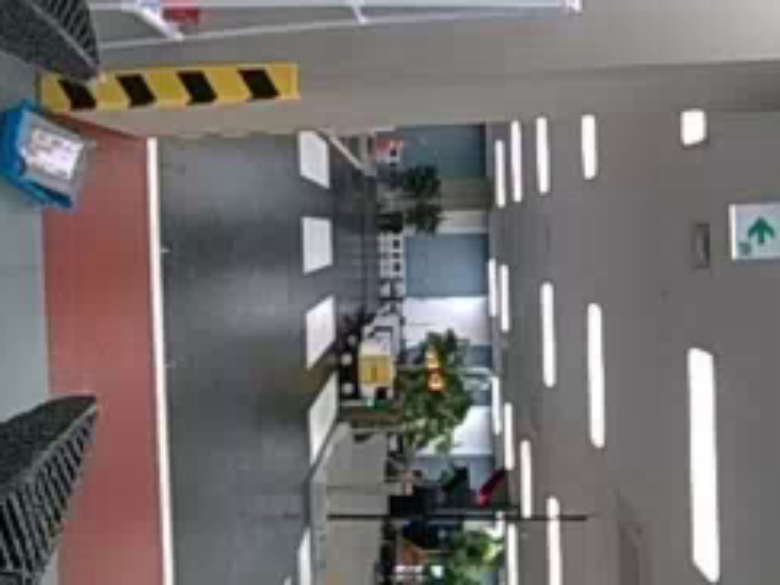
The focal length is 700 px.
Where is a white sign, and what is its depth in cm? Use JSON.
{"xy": [762, 218], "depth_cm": 280.1}
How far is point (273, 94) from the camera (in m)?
2.063
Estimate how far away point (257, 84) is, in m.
2.053
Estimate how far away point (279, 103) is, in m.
2.257
